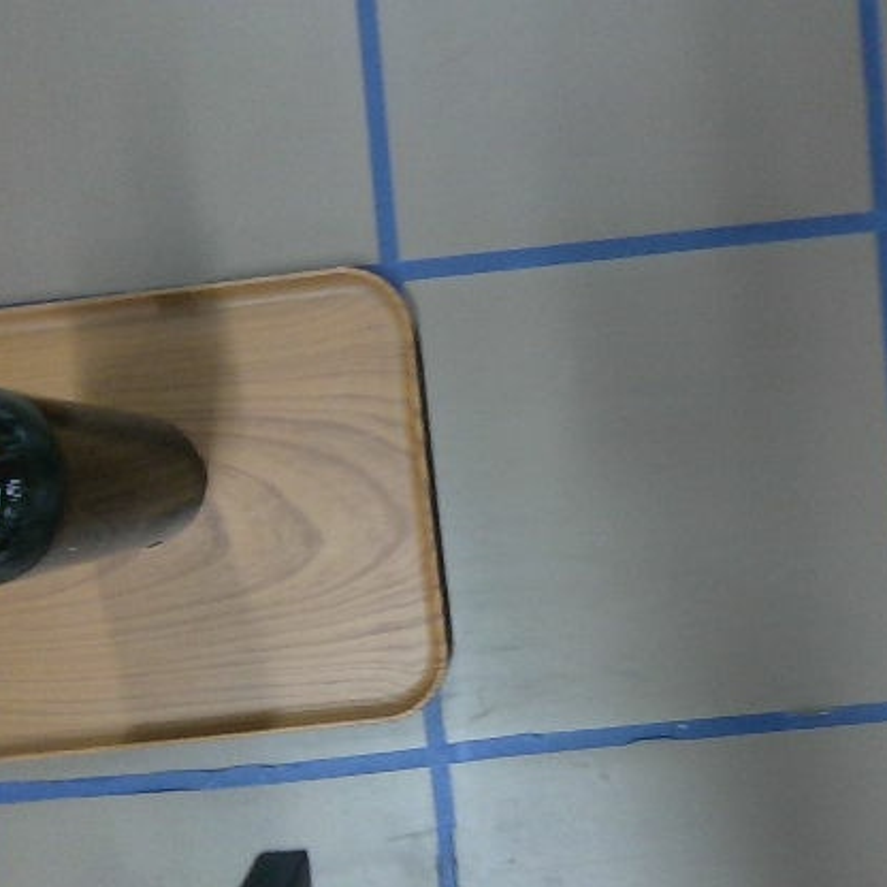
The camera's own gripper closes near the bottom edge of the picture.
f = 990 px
1. Estimate the left/right move needed to align the gripper with the tray at (271, 621). In inches, please. Just the number. Use signs: + is left.
5.6
2. How far from the camera would you say the tray at (271, 621) is (inches)? Just the number.
19.4
